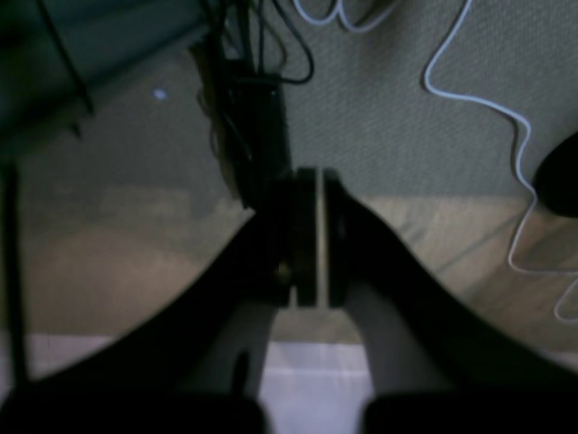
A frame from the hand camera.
[request] So how far away from us is the surface at (203, 80) in this picture? Answer in a sentence.
[reply] In this image, the depth of the surface at (203, 80) is roughly 0.570 meters.
[request] How far does the camera sit from the surface at (238, 62)? Answer in a sentence.
[reply] The camera sees the surface at (238, 62) at a depth of 0.498 meters.
[request] Need depth of the surface at (461, 78) from the camera. Answer in a sentence.
[reply] Measured from the camera, the surface at (461, 78) is 0.525 meters away.
